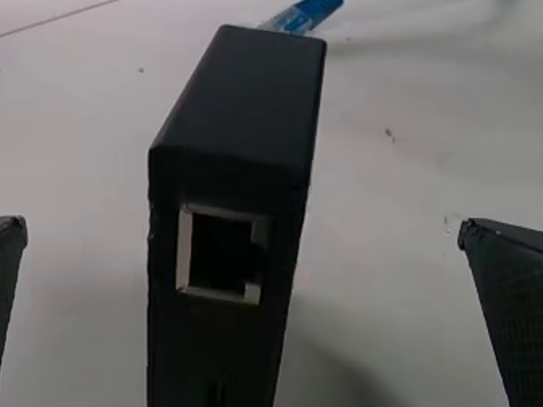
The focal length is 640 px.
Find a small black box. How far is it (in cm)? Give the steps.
Pixel: (235, 149)
Edge pixels: (151, 233), (296, 255)
Size in pixels = sqrt((296 - 151)^2 + (255 - 233)^2) = 147 px
True size ≈ 1.8 cm
Distance = focal length * true size / size in pixels = 640 * 1.8 / 147 = 7.8 cm
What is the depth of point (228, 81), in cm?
9.4
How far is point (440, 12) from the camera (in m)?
0.263
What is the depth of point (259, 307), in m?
0.083
